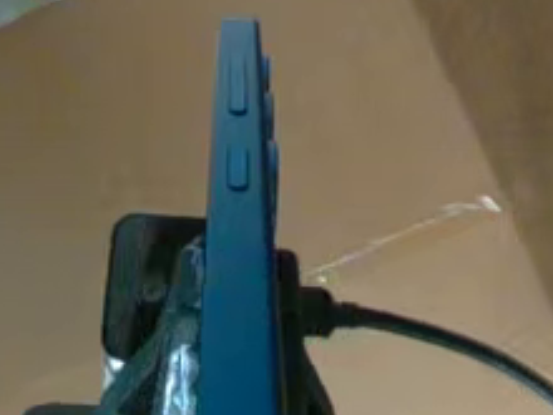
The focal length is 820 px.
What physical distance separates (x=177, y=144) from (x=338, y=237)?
0.202 meters

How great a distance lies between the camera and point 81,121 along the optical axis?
0.897 metres

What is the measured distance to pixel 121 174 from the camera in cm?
89.1

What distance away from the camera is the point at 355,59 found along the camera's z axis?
0.902 meters

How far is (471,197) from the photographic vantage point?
880mm

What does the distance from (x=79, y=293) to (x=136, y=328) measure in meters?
0.687

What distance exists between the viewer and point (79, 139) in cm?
89.6

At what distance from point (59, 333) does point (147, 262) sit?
69.4 centimetres

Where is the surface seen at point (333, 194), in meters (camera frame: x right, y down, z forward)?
(0.061, -0.013, 0.890)

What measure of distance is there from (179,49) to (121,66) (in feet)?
0.220

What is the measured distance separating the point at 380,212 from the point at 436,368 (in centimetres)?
17.6

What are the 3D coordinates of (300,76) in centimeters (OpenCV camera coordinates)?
(2.6, -14.4, 90.2)

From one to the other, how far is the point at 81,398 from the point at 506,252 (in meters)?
0.483

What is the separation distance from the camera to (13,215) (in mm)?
894

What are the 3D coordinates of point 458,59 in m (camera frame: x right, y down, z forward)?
(0.178, -0.145, 0.805)

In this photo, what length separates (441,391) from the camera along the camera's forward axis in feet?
2.850

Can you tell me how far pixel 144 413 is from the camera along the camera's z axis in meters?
0.163

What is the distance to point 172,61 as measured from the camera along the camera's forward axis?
2.961ft
